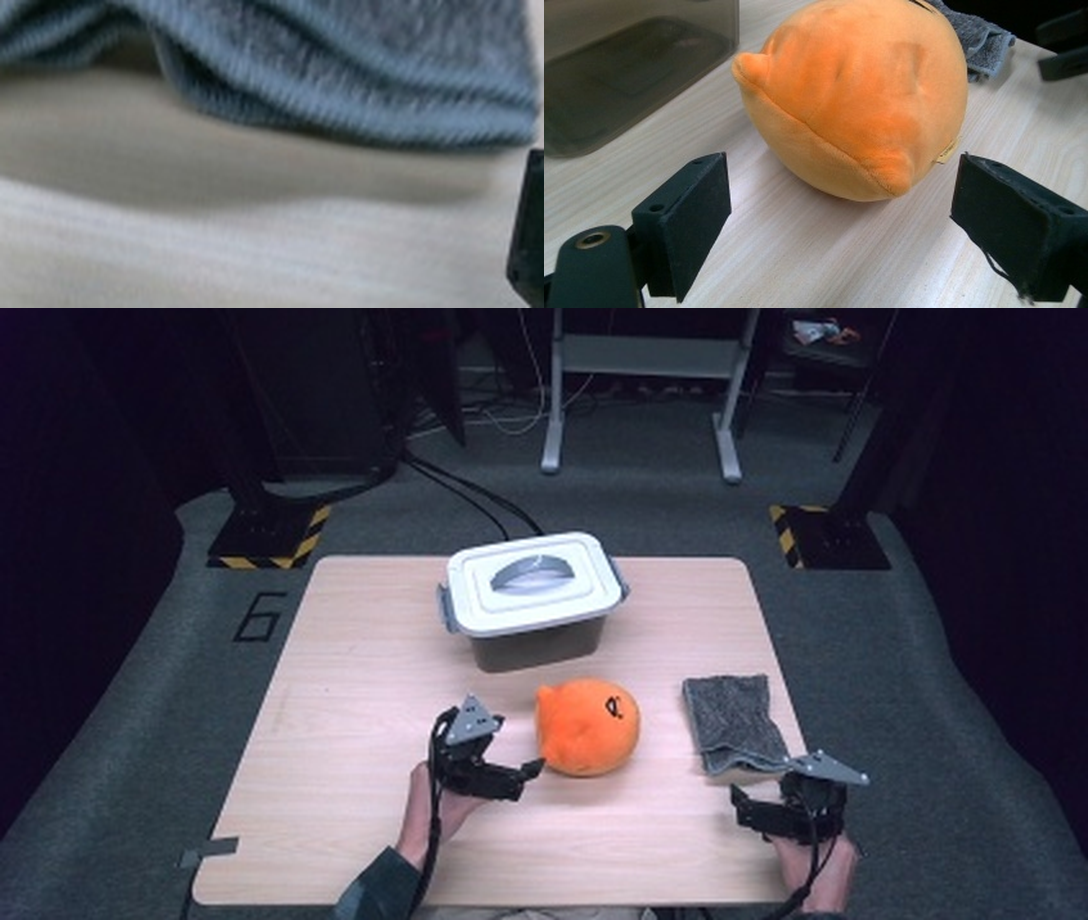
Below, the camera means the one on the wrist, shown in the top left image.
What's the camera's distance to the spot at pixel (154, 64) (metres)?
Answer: 0.136 metres
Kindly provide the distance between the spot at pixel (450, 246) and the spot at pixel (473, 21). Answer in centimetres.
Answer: 4.3 centimetres
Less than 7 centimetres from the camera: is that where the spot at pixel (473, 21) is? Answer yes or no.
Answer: no
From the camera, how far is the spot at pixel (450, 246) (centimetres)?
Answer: 12.5 centimetres
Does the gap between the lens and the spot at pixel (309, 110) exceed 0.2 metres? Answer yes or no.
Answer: no
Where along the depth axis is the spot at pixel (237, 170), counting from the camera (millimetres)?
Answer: 127 millimetres
